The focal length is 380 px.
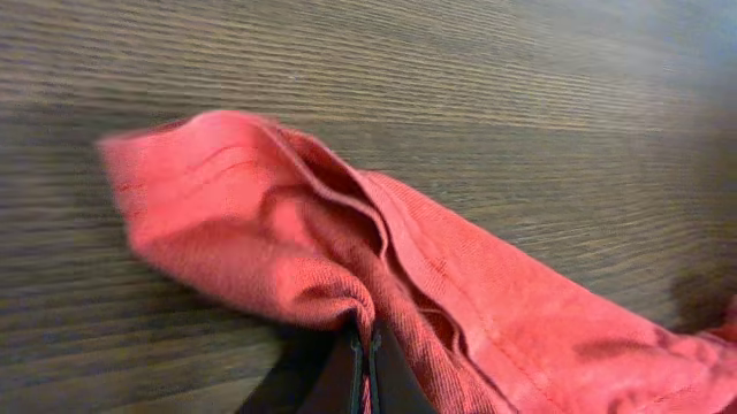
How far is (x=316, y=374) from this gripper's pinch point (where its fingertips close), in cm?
1.7

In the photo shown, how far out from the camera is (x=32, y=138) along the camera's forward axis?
0.088 meters

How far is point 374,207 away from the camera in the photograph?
0.112 meters

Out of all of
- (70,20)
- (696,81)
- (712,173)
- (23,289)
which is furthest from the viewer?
(696,81)

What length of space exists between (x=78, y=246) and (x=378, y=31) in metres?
0.121

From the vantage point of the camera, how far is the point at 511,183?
0.151 meters

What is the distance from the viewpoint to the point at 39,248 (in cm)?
8.2

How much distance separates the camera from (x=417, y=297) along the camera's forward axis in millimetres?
115

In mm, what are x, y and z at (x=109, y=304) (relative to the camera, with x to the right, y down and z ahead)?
(-59, 22, 84)

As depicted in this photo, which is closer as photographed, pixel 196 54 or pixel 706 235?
pixel 196 54

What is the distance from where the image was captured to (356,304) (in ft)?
0.329

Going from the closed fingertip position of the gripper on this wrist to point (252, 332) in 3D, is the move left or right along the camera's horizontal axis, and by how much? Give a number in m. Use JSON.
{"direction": "left", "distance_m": 0.029}

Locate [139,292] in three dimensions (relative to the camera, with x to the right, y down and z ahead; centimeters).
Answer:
(-5.4, 2.0, 8.8)

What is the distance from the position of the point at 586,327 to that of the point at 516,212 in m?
0.049

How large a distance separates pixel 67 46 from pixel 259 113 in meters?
0.050

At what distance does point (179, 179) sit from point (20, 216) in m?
0.033

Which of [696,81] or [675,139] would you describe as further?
[696,81]

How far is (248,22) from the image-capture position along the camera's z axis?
122mm

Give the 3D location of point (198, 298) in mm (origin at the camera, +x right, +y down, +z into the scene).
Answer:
(-43, 23, 93)

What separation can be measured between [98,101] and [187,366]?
7.1cm

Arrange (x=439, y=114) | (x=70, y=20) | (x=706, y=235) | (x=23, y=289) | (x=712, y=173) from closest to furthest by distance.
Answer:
(x=23, y=289)
(x=70, y=20)
(x=439, y=114)
(x=706, y=235)
(x=712, y=173)

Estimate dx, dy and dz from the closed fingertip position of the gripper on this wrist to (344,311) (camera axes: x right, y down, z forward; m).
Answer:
(-0.006, -0.006, 0.003)

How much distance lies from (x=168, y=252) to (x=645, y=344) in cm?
17.2

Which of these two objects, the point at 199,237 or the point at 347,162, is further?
the point at 347,162

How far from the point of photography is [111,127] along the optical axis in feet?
0.313

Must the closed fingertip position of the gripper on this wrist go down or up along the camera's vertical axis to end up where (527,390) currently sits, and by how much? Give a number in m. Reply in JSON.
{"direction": "down", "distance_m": 0.025}

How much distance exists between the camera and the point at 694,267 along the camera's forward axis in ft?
0.618
